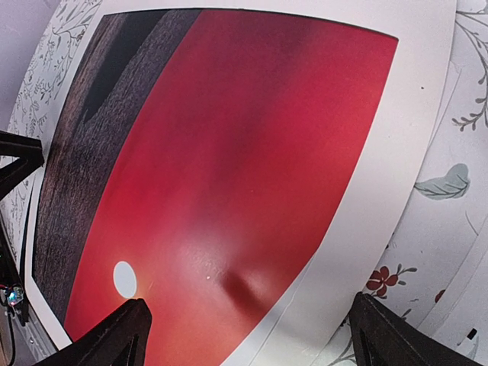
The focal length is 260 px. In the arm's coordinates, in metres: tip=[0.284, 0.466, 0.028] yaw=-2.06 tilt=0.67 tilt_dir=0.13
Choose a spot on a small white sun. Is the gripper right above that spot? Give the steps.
Small white sun: pixel (124, 274)
Where the gripper would land: (266, 299)
Gap right in the picture ≈ -0.096 m
Gap up in the picture ≈ 0.000 m
Picture right, in the arm's axes = (cos(yaw), sin(yaw)) = (cos(-2.06), sin(-2.06)) = (-0.470, -0.883)
Picture up, in the arm's axes = (-sin(yaw), cos(yaw)) = (0.883, -0.470)
Move = gap right × picture right + gap up × picture up = -0.096 × (-0.470, -0.883) + 0.000 × (0.883, -0.470) = (0.045, 0.085) m
Goal = tip + move = (0.284, 0.466) + (0.045, 0.085) = (0.329, 0.551) m
Distance to move = √(0.045² + 0.085²) = 0.096 m
Lined up (within 0.02 m)? 0.096 ≥ 0.02, so no
